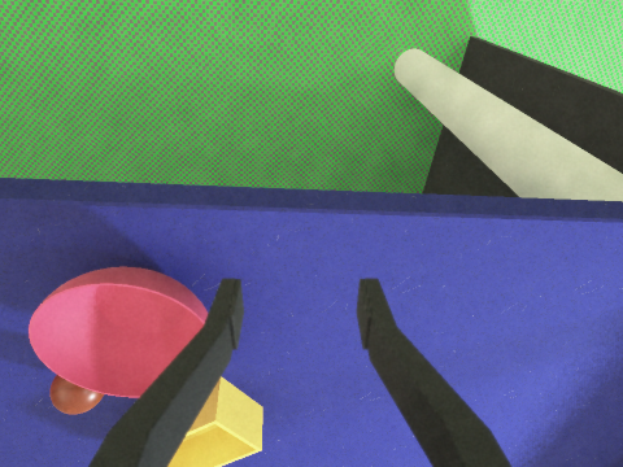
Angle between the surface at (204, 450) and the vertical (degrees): 0
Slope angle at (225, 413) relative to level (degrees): 90
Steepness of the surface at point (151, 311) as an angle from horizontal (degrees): 0
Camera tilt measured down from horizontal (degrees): 54
